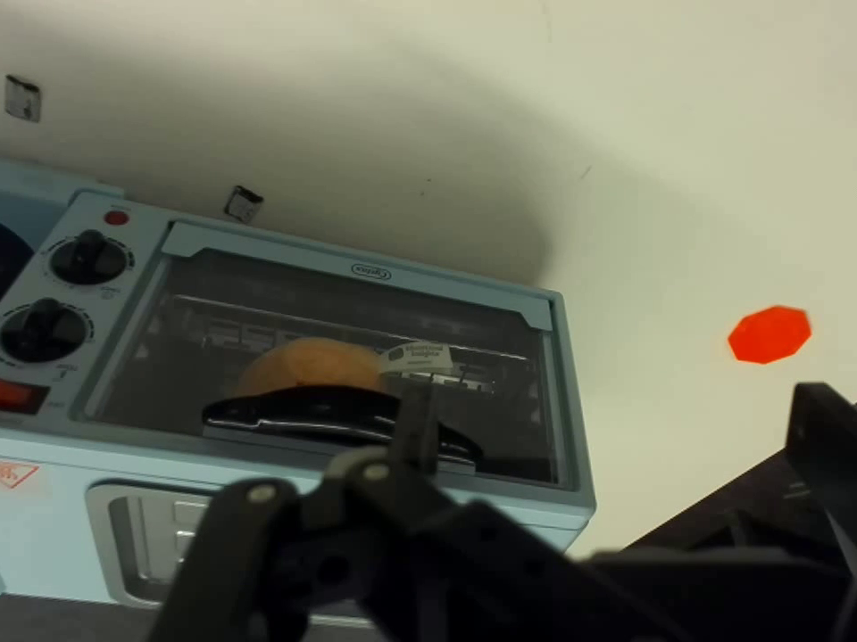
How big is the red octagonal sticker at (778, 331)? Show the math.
Physical span ≈ 6.3 cm
Edge pixels: (730, 349), (809, 321)
Span in the image = √((809 − 730)² + (349 − 321)²) = 84 px
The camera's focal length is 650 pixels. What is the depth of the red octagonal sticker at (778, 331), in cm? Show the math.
Depth = focal length × physical span ÷ span in the image = 650 × 6.3 ÷ 84 = 48.8 cm
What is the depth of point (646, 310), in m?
0.51
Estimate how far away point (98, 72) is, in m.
0.37
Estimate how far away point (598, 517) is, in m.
0.73
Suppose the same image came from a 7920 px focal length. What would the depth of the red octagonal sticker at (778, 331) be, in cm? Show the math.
Depth = focal length × physical span ÷ span in the image = 7920 × 6.3 ÷ 84 = 594.0 cm
